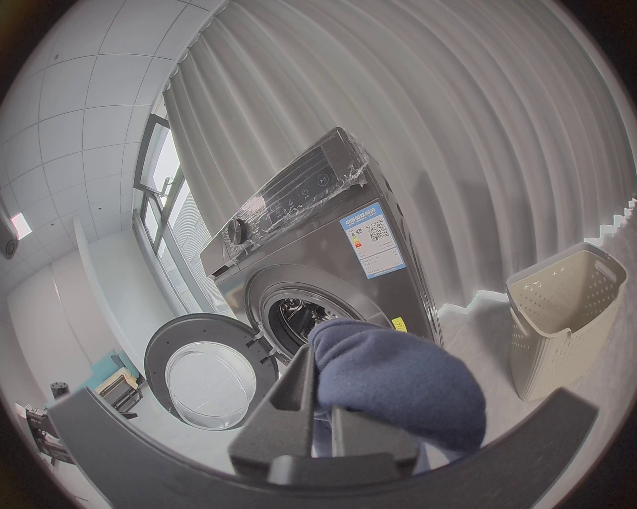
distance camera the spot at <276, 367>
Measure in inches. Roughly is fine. around 21 in
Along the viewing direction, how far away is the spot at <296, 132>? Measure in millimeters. around 710 mm
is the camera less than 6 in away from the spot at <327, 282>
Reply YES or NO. NO
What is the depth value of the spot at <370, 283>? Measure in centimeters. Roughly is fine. around 29 cm
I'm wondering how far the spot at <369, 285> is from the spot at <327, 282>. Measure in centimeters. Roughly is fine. around 8 cm
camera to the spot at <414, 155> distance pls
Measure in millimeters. around 582 mm
